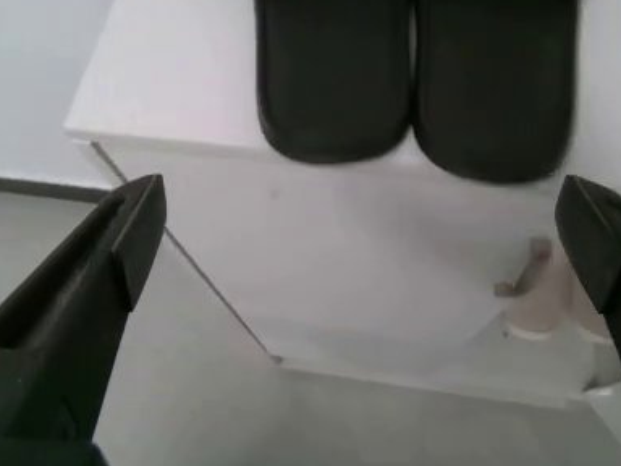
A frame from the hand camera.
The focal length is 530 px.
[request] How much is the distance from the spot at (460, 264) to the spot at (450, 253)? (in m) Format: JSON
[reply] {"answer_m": 0.022}
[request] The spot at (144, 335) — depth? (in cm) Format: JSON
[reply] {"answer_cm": 109.2}
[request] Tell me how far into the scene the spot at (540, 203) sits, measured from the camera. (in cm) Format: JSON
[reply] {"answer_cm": 25.7}
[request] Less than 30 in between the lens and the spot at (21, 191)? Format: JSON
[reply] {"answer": false}
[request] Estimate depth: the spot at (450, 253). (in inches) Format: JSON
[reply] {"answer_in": 13.2}
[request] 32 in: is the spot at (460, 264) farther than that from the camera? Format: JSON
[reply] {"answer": false}
